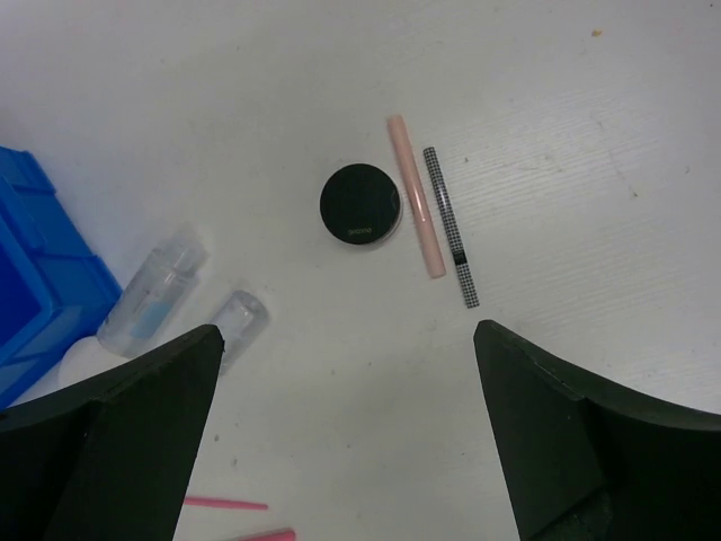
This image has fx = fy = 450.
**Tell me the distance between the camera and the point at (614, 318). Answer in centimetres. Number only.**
32.6

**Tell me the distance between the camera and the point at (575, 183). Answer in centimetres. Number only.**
32.9

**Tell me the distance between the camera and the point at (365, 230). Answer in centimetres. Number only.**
33.6

